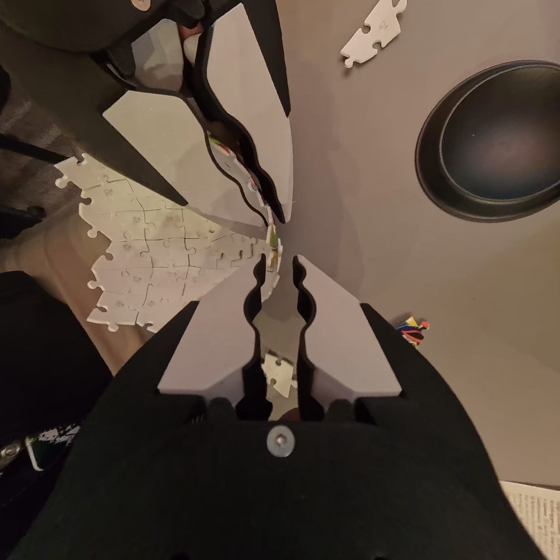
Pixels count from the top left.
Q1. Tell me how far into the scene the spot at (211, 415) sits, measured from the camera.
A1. 5.7 cm

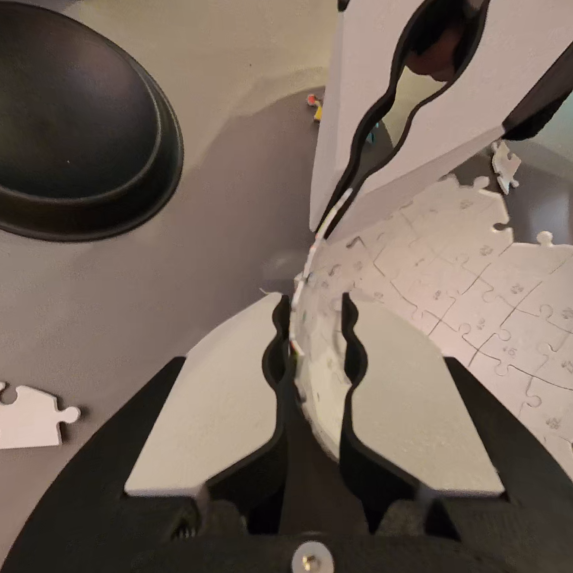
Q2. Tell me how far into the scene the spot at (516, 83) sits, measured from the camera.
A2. 9.9 cm

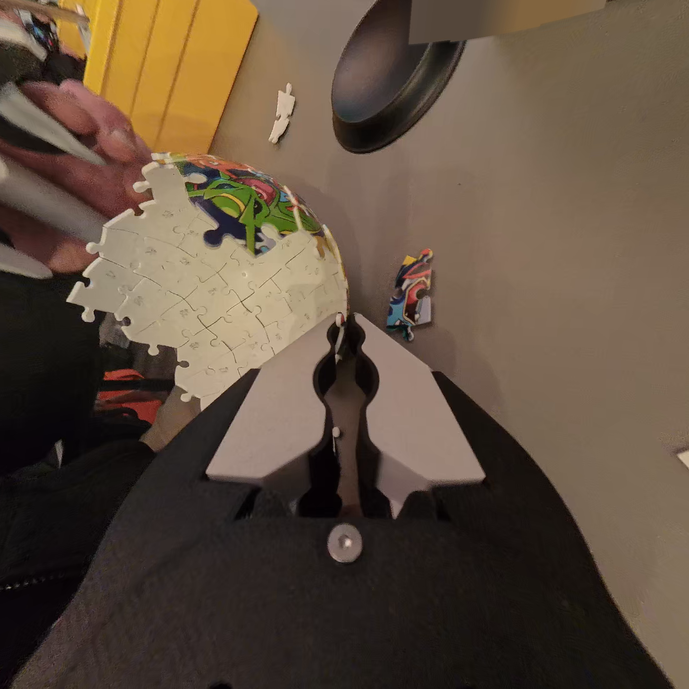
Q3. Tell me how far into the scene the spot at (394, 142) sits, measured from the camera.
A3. 16.5 cm

